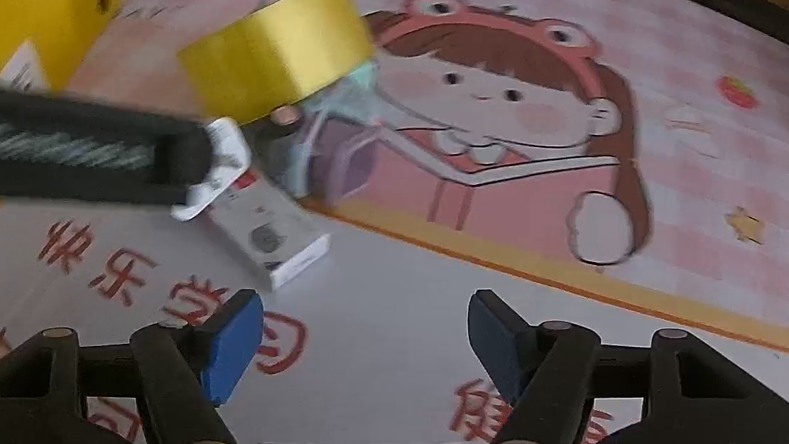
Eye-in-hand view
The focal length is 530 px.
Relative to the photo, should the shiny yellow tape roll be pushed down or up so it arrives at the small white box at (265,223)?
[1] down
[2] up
1
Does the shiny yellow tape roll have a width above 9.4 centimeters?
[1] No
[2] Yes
1
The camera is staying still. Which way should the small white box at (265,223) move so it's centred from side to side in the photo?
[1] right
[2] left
1
